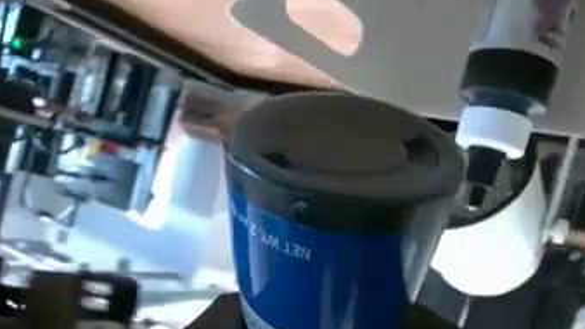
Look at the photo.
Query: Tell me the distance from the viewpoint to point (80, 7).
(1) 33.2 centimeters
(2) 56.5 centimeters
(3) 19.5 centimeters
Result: 2
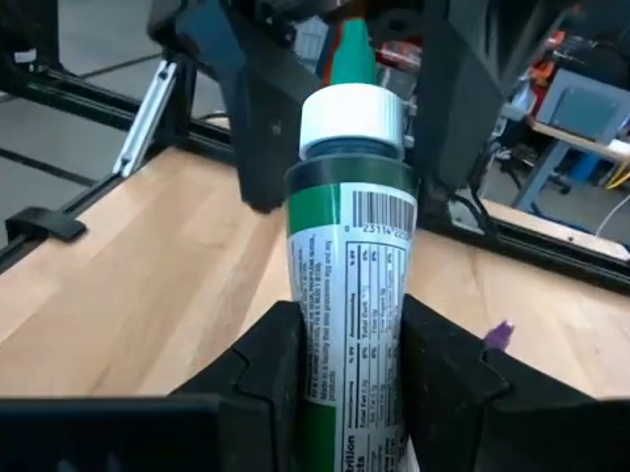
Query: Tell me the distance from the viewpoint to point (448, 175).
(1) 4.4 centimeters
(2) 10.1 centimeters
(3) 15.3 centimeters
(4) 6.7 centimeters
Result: 2
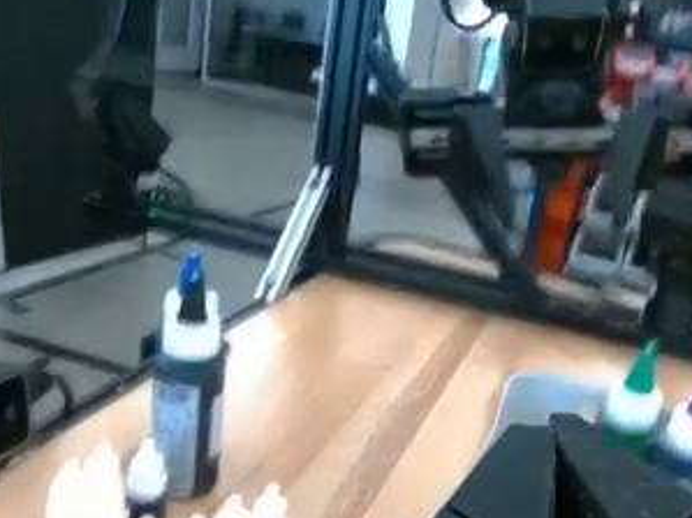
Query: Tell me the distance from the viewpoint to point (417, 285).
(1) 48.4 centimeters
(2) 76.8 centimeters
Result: 2
